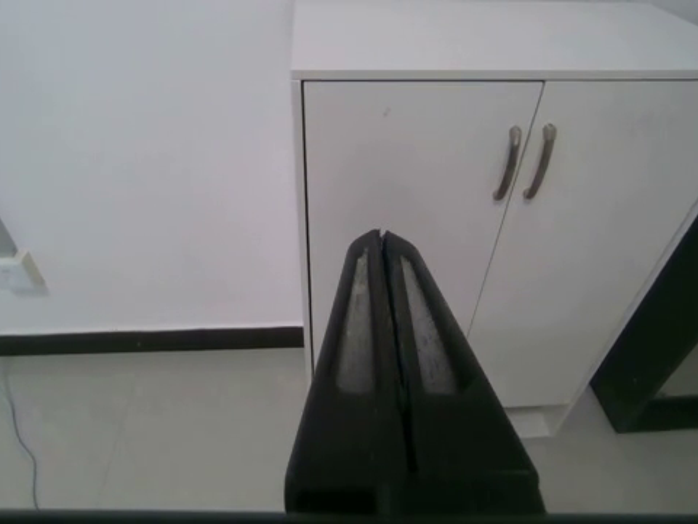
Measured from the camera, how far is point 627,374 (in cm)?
102.4

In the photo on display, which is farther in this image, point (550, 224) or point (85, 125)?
point (85, 125)

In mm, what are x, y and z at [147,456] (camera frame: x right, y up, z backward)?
(-432, -417, -1008)

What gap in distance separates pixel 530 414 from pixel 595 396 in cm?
20.2

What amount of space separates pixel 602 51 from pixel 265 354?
95.0 centimetres

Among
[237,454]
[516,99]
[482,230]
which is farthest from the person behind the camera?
[237,454]

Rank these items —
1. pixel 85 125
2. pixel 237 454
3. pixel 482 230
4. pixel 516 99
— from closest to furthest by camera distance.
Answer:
pixel 516 99 < pixel 482 230 < pixel 85 125 < pixel 237 454

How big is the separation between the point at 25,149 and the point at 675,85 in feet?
3.150

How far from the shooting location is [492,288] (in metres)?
0.713

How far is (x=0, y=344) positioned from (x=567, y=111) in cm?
129.9

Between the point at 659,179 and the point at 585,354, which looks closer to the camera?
the point at 659,179

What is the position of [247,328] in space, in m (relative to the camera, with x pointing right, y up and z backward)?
(-0.246, -0.162, -1.160)

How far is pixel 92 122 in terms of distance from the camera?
0.793 metres

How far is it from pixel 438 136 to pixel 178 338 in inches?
34.60

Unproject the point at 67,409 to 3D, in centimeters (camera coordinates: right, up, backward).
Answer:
(-64.8, -34.0, -107.8)

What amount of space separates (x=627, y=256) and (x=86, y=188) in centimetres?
91.9

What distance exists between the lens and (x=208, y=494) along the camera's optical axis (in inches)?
37.70

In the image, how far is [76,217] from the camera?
915 millimetres

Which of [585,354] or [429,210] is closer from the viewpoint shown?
[429,210]

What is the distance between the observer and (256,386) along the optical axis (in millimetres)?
1133

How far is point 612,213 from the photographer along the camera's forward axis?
0.634 metres

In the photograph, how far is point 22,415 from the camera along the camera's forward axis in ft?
3.492

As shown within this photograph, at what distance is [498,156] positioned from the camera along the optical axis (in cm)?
55.4
